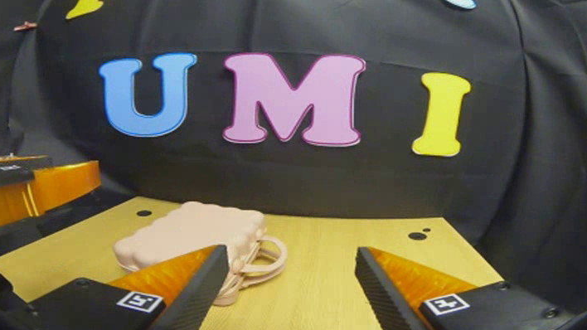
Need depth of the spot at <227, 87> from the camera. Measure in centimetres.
Around 60.4 cm.
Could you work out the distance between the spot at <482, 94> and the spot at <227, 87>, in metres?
Around 0.754 m.
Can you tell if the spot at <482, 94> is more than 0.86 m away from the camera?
No.
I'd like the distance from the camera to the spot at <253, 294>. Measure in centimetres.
Around 42.1 cm.
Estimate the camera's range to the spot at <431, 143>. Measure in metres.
Around 0.634 m.
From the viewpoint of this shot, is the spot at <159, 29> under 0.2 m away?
No.
